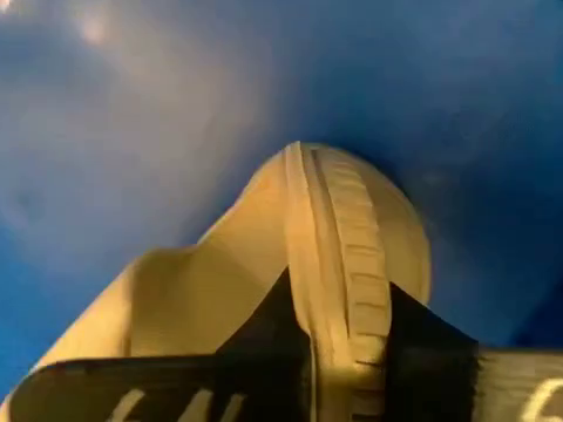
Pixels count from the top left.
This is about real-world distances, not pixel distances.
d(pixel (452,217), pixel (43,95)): 0.201 m
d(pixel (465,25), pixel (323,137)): 0.074 m
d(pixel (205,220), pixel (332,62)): 0.097 m
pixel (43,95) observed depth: 0.183 m
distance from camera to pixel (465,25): 0.153 m
